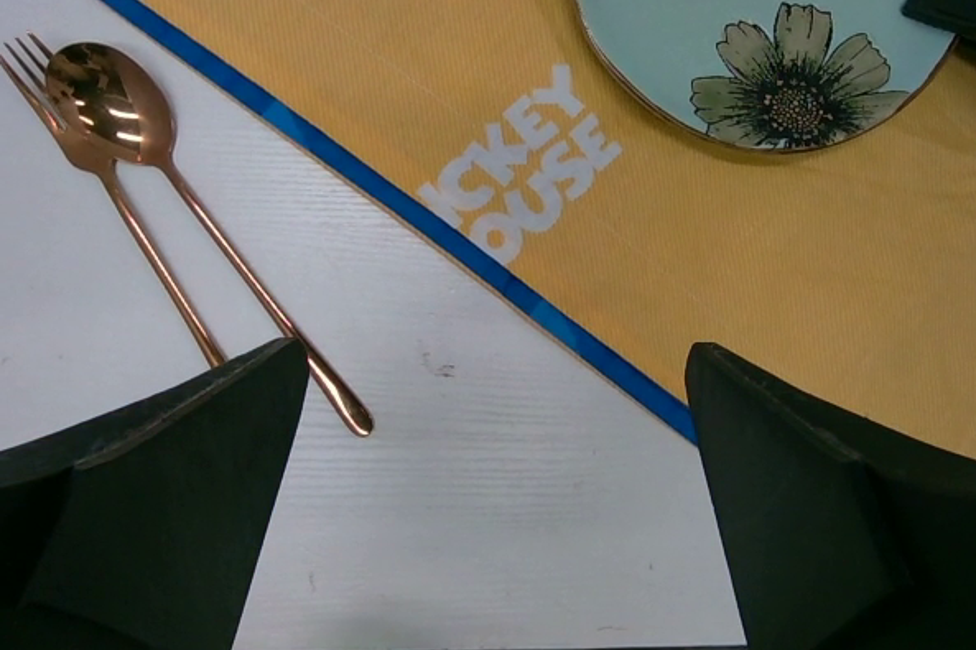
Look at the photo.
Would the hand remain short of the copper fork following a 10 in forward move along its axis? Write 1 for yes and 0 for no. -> 0
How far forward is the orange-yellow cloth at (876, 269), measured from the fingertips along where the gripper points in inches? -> 5.0 in
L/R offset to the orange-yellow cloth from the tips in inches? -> Right 7.3 in
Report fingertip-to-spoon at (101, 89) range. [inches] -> 9.0 in
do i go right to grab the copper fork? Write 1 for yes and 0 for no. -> 0
